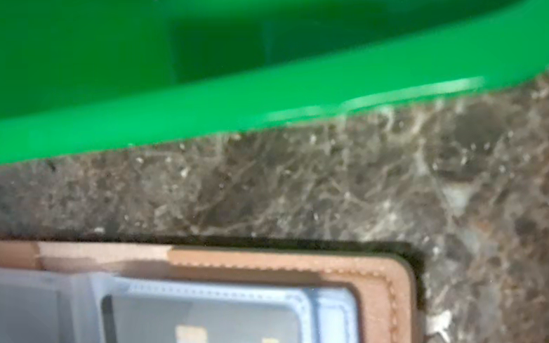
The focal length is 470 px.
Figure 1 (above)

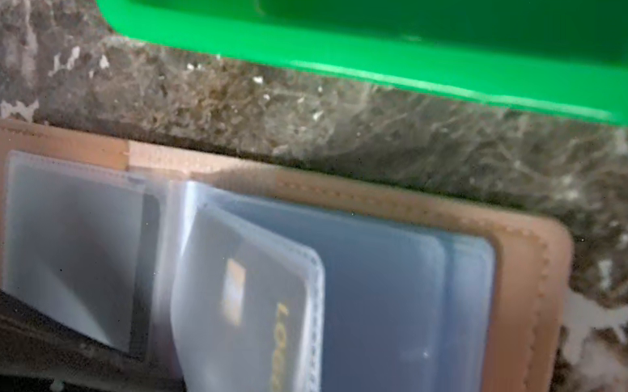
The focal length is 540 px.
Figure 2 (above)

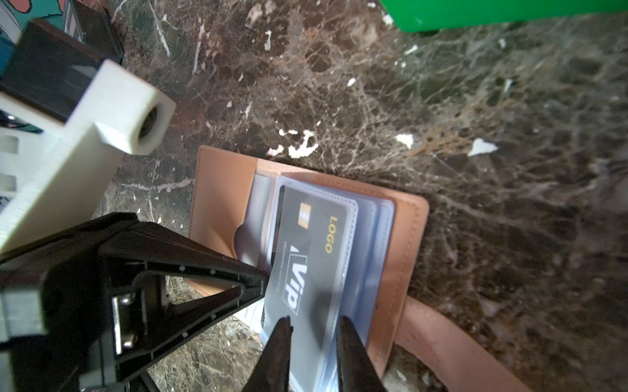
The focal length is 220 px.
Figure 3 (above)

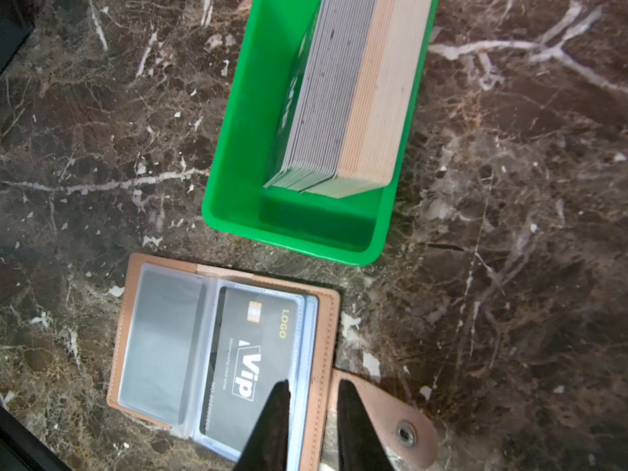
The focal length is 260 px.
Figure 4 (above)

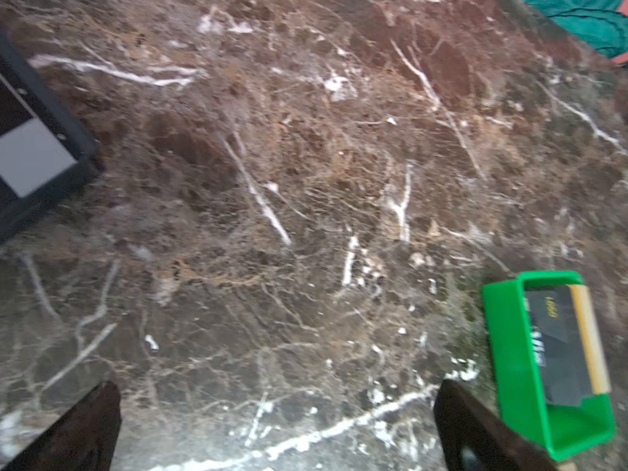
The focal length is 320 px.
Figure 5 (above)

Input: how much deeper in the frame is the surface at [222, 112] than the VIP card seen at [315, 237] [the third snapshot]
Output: approximately 0.068 m
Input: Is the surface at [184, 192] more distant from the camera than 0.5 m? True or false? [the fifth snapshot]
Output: false
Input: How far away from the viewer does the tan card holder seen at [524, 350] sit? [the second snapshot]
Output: approximately 0.100 m
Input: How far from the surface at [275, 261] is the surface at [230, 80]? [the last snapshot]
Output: approximately 0.133 m
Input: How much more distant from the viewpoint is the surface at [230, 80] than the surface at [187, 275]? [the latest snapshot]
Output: approximately 0.034 m
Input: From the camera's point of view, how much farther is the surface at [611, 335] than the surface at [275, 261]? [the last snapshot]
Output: approximately 0.195 m
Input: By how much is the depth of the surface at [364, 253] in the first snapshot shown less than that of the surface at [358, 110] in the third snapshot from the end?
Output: 0.023 m
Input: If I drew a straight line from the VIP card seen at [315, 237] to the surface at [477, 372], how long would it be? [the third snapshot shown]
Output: approximately 0.079 m
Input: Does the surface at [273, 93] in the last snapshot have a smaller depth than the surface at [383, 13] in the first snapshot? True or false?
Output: false
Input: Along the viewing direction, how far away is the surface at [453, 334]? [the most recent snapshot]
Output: approximately 0.305 m
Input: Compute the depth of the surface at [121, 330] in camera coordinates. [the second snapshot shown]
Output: approximately 0.136 m
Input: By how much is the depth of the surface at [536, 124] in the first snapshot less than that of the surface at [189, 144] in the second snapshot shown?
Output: 0.064 m
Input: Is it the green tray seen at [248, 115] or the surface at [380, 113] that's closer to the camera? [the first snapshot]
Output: the green tray seen at [248, 115]
